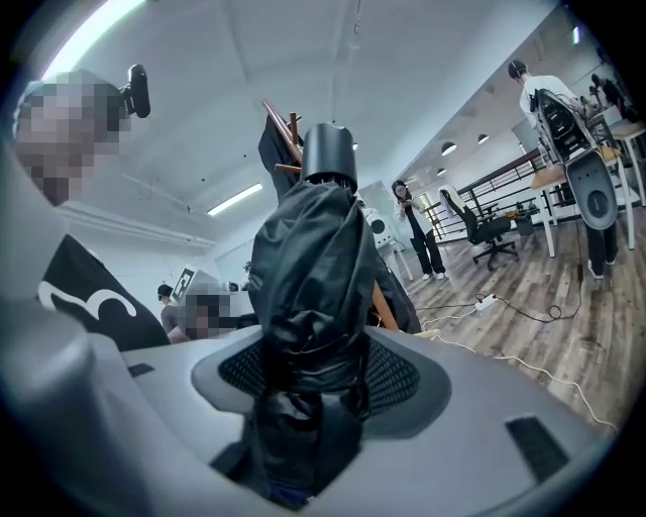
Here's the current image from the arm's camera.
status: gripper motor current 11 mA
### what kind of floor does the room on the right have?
it has a wood-look plank floor in greyish brown tones.

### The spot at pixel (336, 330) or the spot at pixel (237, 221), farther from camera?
The spot at pixel (237, 221) is deeper.

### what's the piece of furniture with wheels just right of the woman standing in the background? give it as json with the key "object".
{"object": "office chair"}

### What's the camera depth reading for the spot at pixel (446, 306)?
I'd say 1.35 metres.

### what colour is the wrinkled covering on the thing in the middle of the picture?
the wrinkled covering is black.

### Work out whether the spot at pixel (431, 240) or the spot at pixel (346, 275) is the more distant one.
I'd go with the spot at pixel (431, 240).

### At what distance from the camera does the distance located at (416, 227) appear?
I'd estimate 2.08 metres.

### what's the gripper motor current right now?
the gripper motor current is 11 mA.

